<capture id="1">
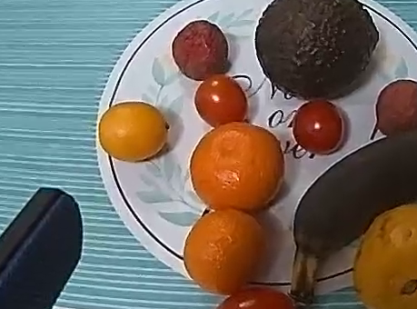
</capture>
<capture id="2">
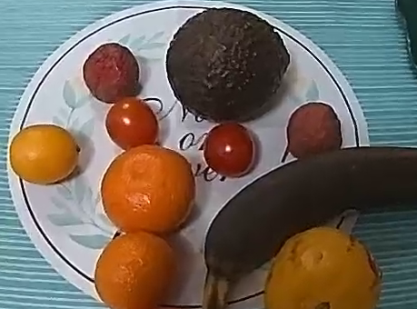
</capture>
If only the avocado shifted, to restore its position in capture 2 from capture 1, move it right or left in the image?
Left
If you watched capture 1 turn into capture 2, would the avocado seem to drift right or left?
Left
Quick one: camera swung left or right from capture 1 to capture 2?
Right
